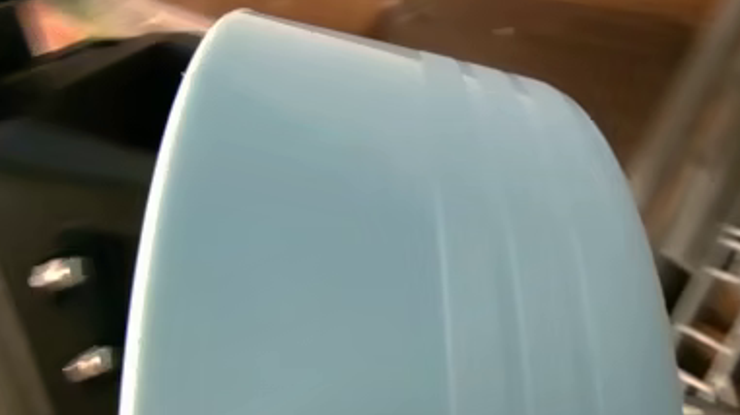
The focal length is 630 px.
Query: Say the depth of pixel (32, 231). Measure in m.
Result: about 0.123 m
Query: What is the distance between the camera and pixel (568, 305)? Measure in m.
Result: about 0.069 m
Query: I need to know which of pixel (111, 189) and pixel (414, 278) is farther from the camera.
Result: pixel (111, 189)
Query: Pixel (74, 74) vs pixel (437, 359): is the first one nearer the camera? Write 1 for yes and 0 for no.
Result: 0
